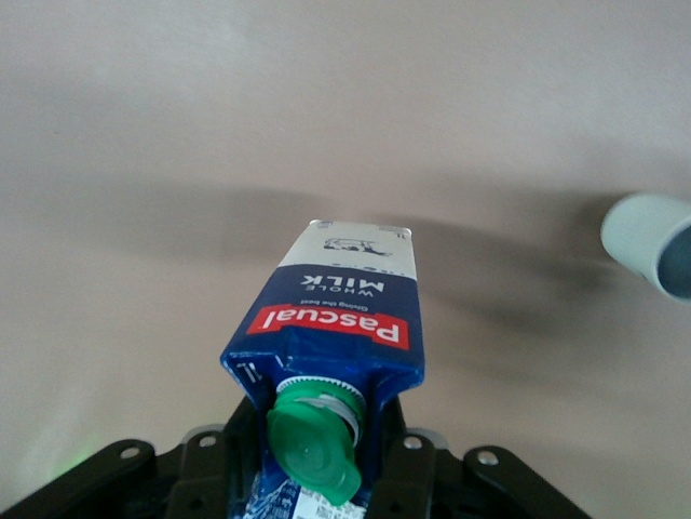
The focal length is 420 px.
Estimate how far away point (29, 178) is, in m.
0.458
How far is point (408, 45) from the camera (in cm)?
39.0
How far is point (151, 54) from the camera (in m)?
0.406
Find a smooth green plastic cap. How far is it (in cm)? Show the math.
Location: (310, 442)
Edge pixels: (309, 382), (316, 491)
Size in the image = sqrt((316 - 309)**2 + (491 - 382)**2) = 109 px
Real size ~ 3.3 cm
Distance = focal length * real size / size in the image = 420 * 3.3 / 109 = 12.7 cm
